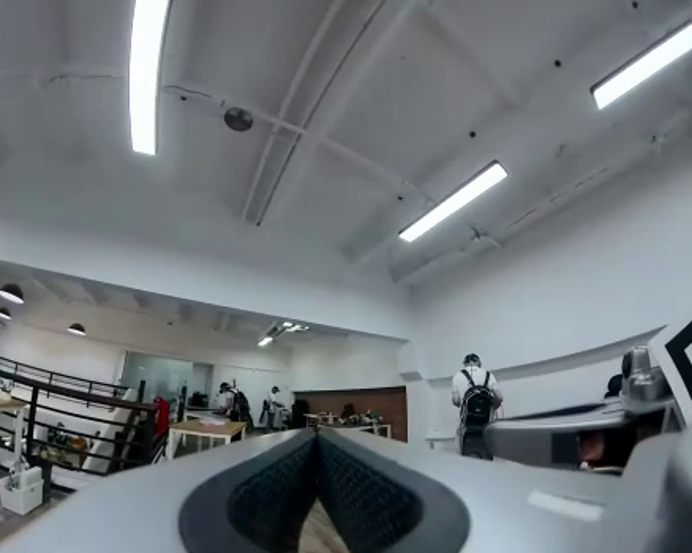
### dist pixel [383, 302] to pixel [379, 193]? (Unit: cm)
178.8 cm

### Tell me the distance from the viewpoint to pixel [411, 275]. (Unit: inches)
161.9 in

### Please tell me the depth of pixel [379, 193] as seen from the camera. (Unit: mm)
3000 mm

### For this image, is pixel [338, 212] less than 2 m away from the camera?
Nope

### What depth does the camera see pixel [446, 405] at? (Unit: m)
3.254 m

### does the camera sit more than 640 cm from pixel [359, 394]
Nope

